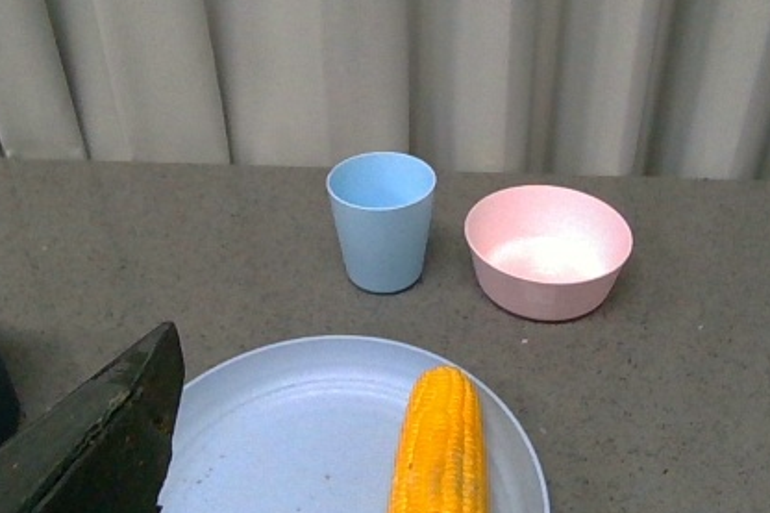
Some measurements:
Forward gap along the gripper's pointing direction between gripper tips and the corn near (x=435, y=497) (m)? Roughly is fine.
To be level with the corn near (x=435, y=497), the gripper must still advance 0.14 m.
